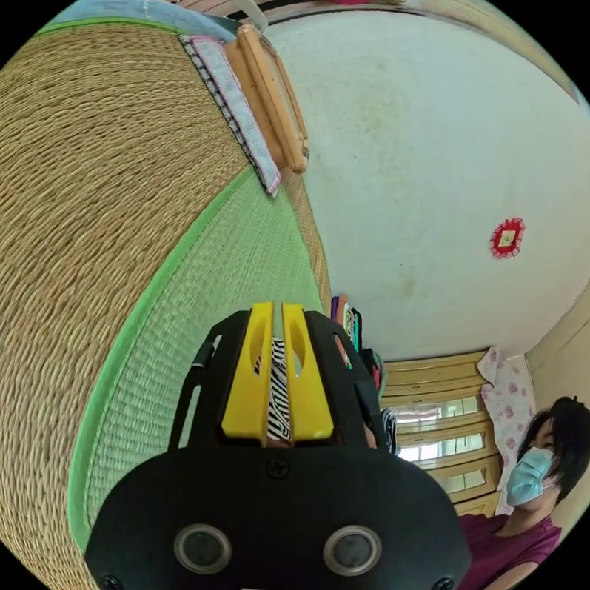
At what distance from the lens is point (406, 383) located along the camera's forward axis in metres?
2.462

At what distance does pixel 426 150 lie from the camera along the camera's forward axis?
827mm

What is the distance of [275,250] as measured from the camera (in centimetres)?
58.4

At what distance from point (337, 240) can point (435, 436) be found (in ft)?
8.824

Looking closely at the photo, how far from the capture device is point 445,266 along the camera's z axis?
1409 mm

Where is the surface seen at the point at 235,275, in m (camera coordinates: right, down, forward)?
(-0.106, -0.037, 0.364)

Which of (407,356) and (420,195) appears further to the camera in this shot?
(407,356)

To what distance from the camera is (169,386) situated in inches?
7.34

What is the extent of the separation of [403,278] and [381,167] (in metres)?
0.930

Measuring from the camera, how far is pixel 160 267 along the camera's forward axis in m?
0.202

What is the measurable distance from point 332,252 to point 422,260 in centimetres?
70.4

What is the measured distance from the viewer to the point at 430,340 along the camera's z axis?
229.8 cm

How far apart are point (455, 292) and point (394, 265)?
76.0cm

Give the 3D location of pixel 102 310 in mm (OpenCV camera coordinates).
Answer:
(-167, 10, 131)

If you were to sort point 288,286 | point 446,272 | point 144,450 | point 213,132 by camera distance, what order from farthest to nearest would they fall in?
1. point 446,272
2. point 288,286
3. point 213,132
4. point 144,450

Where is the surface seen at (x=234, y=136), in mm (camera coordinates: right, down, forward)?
(-133, -373, 393)

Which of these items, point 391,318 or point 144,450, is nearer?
point 144,450

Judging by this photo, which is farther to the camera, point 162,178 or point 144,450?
point 162,178

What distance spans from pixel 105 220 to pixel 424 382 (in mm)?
3240

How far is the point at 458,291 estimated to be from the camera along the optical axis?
1.586 meters

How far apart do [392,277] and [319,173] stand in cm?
100.8

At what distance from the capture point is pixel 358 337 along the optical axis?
157.1 centimetres

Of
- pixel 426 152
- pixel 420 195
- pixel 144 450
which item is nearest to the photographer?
pixel 144 450
